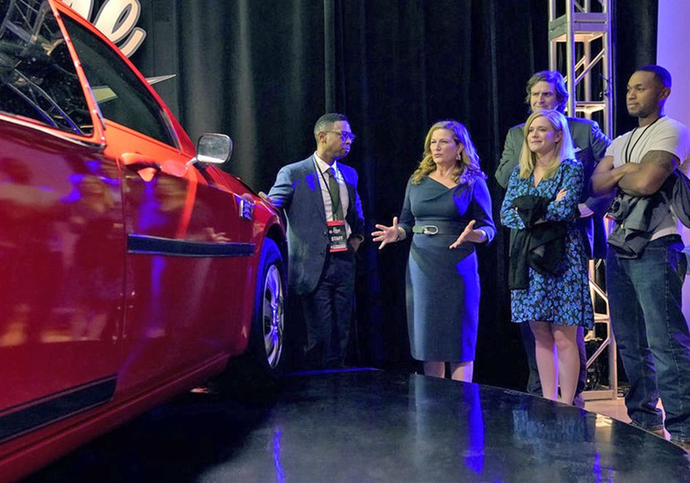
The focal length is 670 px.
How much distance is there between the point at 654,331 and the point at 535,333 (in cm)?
49

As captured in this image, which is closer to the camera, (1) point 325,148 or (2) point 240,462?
(2) point 240,462

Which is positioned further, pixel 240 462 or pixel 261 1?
pixel 261 1

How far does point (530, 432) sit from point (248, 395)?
34.3 inches

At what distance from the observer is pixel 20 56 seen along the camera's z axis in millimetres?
1144

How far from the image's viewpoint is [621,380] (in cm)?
471

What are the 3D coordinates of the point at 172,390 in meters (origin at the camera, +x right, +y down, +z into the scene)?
(-0.41, 0.35, 1.59)

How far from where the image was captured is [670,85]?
9.38 ft

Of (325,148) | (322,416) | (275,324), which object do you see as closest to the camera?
(322,416)

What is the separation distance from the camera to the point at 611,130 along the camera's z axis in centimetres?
407

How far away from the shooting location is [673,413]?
9.04ft

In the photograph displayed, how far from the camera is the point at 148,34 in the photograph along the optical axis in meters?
4.40

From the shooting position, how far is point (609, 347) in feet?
13.6

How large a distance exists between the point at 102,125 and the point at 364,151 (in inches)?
132

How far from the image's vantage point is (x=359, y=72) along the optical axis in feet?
15.1

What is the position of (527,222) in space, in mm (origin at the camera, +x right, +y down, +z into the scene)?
(779, -81, 2867)

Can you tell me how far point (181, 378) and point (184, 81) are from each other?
10.7 ft

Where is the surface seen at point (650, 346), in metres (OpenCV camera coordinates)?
(1.27, 0.44, 2.80)

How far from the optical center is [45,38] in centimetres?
125

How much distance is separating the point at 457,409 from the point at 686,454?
22.9 inches

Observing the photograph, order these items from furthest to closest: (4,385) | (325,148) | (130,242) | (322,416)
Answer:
(325,148) > (322,416) > (130,242) > (4,385)

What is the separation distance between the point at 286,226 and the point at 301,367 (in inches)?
37.2

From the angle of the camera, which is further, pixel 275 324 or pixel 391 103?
pixel 391 103
